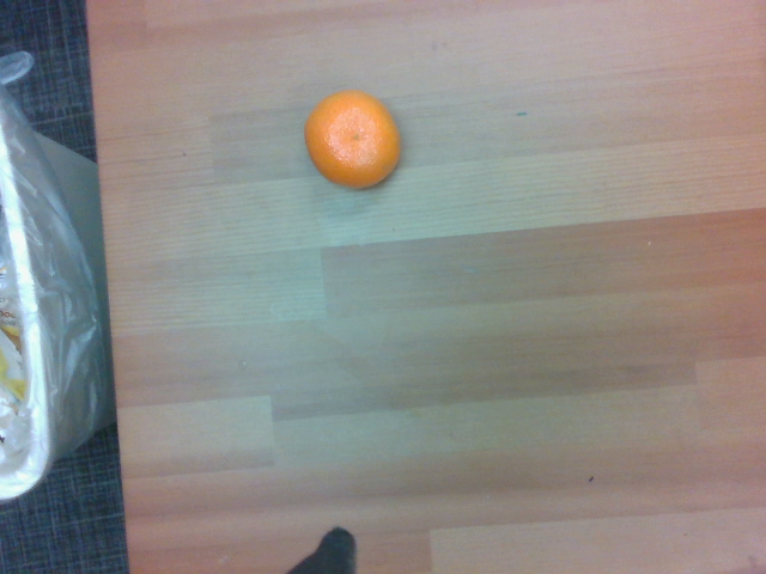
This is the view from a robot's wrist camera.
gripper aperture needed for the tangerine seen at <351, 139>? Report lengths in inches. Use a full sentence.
Edge to edge, the tangerine seen at <351, 139> spans 2.1 inches.
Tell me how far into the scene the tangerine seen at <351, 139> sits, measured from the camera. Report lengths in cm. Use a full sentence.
Relative to the camera, the tangerine seen at <351, 139> sits at a depth of 40.8 centimetres.
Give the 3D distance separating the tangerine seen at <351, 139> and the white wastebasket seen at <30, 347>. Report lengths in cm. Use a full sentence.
The distance separating the tangerine seen at <351, 139> and the white wastebasket seen at <30, 347> is roughly 21.5 centimetres.
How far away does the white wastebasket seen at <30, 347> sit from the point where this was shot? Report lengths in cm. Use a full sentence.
The distance from the camera to the white wastebasket seen at <30, 347> is 41.2 centimetres.
